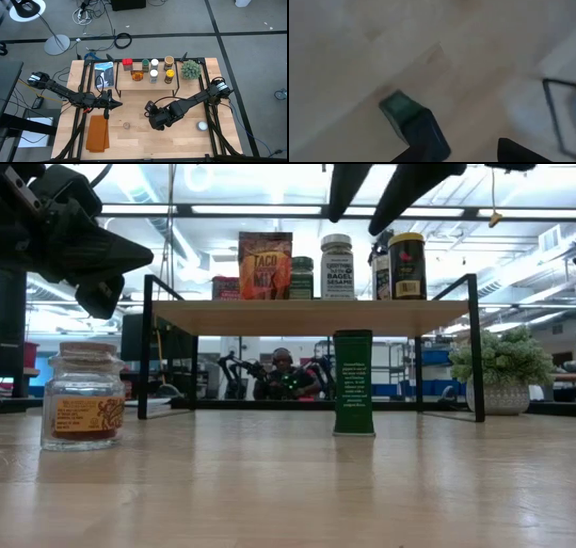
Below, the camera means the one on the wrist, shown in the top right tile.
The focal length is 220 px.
Tell me if the tool tip is pointed at the box at (x=412, y=125) with no more than 2.1 centimeters of miss. Write 1 for yes and 0 for no. 0
Would a 14 centimeters advance of the TCP along its approach vector fall short of the box at (x=412, y=125)? Write 1 for yes and 0 for no. 0
